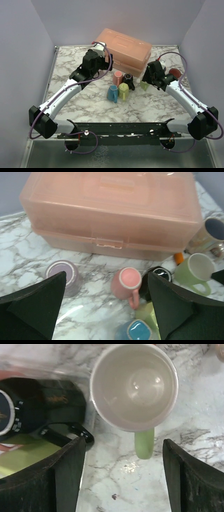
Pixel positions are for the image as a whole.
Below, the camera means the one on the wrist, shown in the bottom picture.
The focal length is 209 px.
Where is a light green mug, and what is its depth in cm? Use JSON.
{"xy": [133, 386], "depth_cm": 28.5}
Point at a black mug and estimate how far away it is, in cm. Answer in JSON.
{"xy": [13, 413], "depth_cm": 19.4}
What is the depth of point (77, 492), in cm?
13.7
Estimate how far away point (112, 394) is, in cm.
22.8
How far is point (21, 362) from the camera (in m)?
0.315
